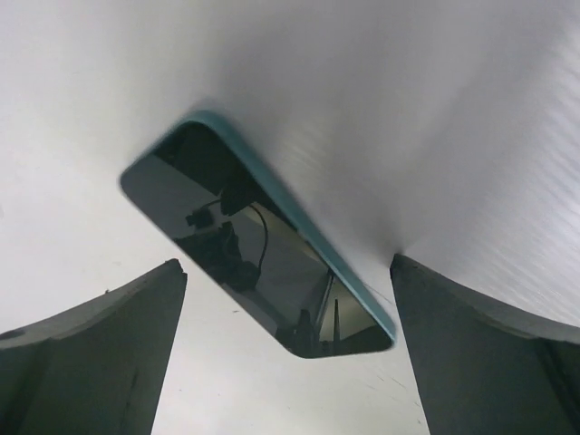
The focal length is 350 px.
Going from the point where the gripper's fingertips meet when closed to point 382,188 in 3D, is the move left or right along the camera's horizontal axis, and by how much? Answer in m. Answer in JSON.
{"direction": "right", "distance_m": 0.035}

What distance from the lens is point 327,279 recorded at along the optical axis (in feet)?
0.546

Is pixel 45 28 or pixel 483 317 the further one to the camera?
pixel 45 28

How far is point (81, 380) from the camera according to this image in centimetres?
7.6

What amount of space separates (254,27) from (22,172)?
0.171 meters

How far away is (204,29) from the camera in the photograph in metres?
0.114

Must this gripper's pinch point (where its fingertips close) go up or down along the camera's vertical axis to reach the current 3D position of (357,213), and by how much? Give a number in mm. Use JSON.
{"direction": "up", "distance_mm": 21}

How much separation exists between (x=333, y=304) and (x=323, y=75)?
109 mm

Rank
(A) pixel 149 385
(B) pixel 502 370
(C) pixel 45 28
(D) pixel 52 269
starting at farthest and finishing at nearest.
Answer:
(D) pixel 52 269
(C) pixel 45 28
(A) pixel 149 385
(B) pixel 502 370

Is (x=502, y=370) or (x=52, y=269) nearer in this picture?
(x=502, y=370)

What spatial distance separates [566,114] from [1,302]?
459 millimetres

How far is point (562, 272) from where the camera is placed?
125 millimetres

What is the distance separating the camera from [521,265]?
12.9cm

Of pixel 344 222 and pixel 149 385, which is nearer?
pixel 149 385

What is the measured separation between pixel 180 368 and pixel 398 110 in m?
0.281

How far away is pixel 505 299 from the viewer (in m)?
0.140

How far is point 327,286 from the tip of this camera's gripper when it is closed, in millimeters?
31

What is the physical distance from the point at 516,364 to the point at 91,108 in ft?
0.565

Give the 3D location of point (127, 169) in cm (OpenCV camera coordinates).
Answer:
(-7.7, -2.5, 16.6)

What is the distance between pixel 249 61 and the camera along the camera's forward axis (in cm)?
11.5

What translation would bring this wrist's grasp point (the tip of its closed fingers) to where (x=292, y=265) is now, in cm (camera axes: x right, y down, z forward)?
(0.2, 0.3, 1.8)

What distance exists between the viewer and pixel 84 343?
0.255ft

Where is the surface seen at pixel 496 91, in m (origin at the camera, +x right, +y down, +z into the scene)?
(0.057, -0.036, 0.098)

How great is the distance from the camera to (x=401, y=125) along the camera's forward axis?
112mm

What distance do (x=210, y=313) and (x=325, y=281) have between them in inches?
3.69

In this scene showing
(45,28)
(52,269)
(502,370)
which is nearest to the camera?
(502,370)

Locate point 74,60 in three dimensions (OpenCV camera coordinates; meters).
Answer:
(-0.085, -0.064, 0.138)
